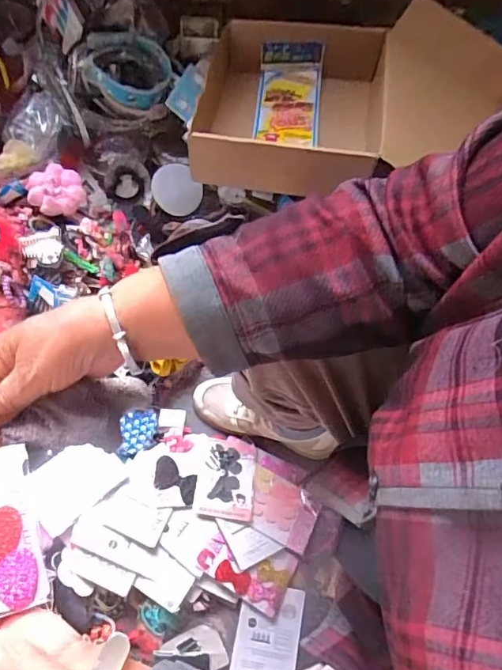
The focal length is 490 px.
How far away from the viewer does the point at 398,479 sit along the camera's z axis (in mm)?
268

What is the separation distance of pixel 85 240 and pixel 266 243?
2.060ft

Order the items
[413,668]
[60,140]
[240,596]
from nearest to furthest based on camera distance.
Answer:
[413,668]
[240,596]
[60,140]

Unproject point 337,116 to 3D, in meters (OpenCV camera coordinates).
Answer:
(0.147, -0.390, 0.993)

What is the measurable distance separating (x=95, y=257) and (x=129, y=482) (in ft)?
1.354

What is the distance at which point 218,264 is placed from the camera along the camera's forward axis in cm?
32.9

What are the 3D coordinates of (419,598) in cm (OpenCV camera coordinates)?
(8.3, 13.5, 24.4)

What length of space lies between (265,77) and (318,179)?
31.8 centimetres

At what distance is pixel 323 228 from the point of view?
335 mm

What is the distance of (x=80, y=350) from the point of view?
309 millimetres

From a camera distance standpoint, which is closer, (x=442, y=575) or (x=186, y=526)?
(x=442, y=575)

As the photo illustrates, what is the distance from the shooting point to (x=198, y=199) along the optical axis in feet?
3.057

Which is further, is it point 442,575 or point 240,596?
point 240,596

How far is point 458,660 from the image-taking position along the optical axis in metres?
0.213

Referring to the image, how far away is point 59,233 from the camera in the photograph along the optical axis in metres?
0.868

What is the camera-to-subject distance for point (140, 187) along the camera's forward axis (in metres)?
0.999

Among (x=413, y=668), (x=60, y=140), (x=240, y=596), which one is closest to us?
(x=413, y=668)

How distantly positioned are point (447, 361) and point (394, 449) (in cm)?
5.5

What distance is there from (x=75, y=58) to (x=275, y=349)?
0.864 meters

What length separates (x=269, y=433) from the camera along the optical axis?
0.757 metres

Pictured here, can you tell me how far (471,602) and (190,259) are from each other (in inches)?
9.69

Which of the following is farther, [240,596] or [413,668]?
[240,596]

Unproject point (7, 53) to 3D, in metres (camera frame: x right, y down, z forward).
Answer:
(-0.540, -0.599, 1.086)
